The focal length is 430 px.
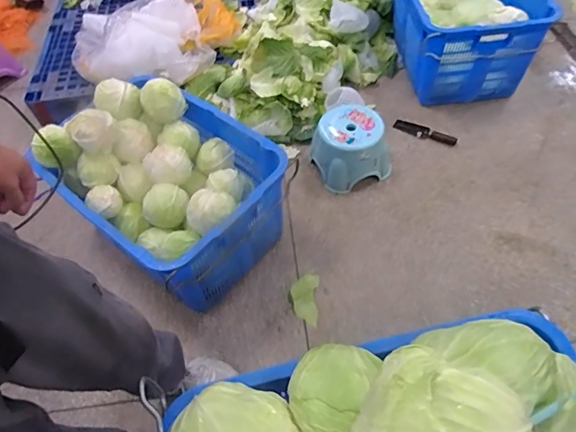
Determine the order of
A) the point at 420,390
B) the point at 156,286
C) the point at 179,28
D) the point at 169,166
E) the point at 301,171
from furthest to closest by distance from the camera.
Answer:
the point at 179,28 → the point at 301,171 → the point at 156,286 → the point at 169,166 → the point at 420,390

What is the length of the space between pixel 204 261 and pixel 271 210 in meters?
0.23

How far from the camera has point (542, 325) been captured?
0.69 meters

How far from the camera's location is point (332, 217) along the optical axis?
1482mm

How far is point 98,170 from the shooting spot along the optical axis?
1182 mm

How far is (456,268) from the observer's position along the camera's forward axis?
131.0 cm

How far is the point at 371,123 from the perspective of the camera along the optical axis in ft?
4.74

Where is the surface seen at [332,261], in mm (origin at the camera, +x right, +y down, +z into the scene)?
(143, 146, 1377)

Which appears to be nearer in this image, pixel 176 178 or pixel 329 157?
pixel 176 178

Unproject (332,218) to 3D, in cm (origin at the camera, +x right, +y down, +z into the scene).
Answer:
(15.4, 0.8, 147.9)

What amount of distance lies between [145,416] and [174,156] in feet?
2.30

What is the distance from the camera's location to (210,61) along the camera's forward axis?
1.71 metres

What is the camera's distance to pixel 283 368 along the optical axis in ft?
2.29

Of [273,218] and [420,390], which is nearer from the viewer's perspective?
[420,390]

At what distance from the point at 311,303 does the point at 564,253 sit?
2.628 feet

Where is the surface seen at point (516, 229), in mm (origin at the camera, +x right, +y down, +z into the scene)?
(741, 45, 1402)

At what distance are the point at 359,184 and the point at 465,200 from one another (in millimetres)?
360

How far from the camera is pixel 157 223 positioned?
118.2 centimetres

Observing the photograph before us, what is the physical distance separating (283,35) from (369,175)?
691mm

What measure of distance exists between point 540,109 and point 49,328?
5.927 ft

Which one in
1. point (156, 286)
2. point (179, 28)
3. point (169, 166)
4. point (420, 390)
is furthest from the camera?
point (179, 28)

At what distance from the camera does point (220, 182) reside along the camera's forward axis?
121.7 centimetres

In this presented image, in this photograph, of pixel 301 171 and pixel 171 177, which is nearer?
pixel 171 177
